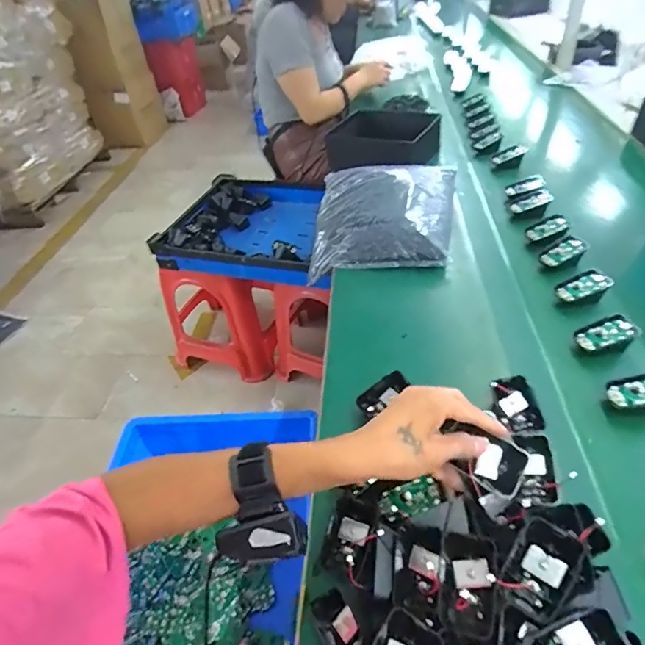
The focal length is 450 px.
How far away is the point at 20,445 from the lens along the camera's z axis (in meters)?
1.58

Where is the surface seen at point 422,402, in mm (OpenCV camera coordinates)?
(83, 67, 376)

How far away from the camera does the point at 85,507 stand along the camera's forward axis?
324 mm

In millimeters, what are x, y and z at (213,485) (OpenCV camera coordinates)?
(-90, 135, 370)

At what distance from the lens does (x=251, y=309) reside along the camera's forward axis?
148.2 centimetres

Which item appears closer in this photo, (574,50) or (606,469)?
(606,469)

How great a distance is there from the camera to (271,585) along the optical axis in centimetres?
77.6

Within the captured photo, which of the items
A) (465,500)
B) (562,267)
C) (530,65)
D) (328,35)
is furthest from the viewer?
(530,65)

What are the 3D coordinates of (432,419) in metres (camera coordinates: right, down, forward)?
(0.091, 0.080, 0.373)

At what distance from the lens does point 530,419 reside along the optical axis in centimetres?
50.7

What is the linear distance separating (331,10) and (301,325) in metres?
1.04

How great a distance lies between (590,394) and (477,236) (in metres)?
0.38

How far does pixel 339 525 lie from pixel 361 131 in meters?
0.99

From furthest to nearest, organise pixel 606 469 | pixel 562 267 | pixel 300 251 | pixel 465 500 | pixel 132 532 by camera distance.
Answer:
pixel 300 251 > pixel 562 267 > pixel 606 469 > pixel 465 500 > pixel 132 532

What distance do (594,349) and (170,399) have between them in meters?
1.39

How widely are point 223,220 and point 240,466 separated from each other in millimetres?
1179

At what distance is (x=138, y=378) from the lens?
1.63 m

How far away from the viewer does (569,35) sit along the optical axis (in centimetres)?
154.5

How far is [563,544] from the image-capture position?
353mm

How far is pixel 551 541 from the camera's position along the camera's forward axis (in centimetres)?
35.7

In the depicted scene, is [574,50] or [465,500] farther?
[574,50]

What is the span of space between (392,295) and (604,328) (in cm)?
30.7

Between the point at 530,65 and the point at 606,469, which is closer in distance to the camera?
the point at 606,469
